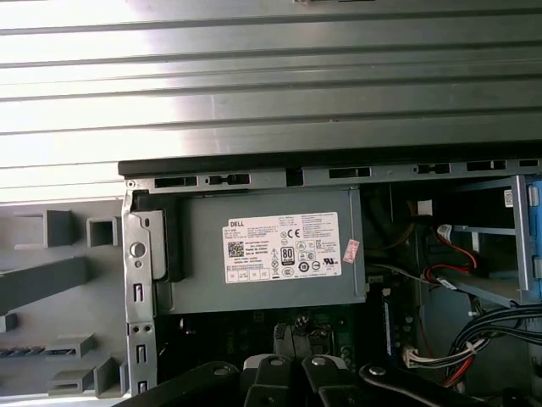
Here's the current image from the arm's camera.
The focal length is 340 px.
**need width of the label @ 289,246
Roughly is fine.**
Roughly 0.04 metres.

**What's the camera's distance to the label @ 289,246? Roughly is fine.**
The camera is 0.22 metres from the label @ 289,246.

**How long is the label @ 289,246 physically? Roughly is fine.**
I'd say 0.08 metres.

